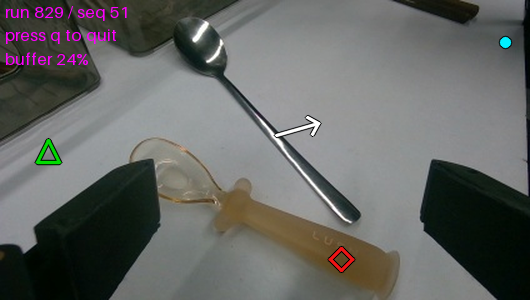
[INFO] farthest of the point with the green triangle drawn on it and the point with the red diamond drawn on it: the point with the green triangle drawn on it
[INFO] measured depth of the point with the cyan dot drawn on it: 27.2cm
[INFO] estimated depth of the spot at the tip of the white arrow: 17.8cm
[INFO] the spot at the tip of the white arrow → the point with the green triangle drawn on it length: 15.7cm
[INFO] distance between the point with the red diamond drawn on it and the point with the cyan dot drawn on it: 30.8cm
